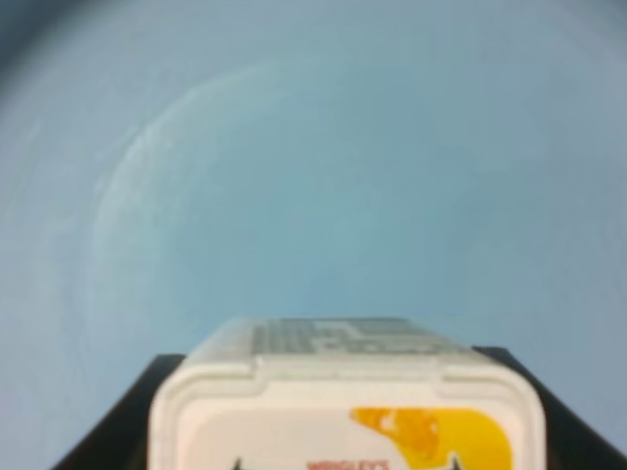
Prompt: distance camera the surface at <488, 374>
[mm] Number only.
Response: 91

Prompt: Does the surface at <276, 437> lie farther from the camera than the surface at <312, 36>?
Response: nope

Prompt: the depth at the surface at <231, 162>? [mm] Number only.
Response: 190

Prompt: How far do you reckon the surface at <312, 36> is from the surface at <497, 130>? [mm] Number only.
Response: 52

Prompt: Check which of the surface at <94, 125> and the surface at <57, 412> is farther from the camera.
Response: surface at <94, 125>

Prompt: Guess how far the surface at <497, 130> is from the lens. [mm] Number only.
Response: 196

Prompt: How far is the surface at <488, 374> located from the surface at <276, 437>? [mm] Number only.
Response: 25

